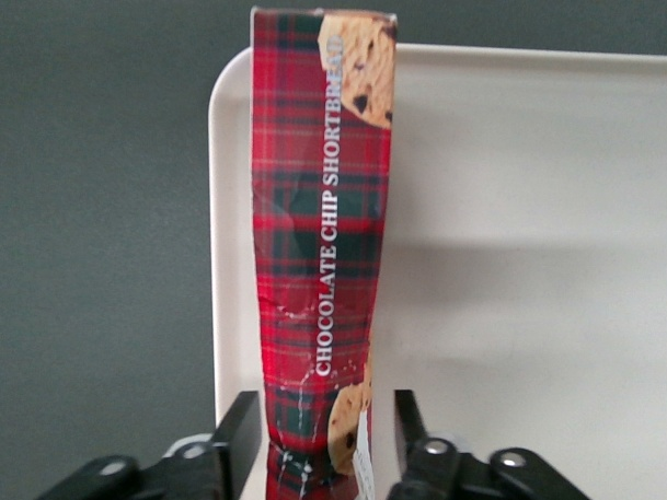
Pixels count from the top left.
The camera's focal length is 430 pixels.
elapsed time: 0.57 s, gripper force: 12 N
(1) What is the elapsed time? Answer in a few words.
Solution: 0.57 s
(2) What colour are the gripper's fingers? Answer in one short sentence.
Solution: The gripper's fingers are black.
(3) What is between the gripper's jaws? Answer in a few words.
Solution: A chocolate chip shortbread box
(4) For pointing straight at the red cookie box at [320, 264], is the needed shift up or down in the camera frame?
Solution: Go up to aim at the red cookie box at [320, 264].
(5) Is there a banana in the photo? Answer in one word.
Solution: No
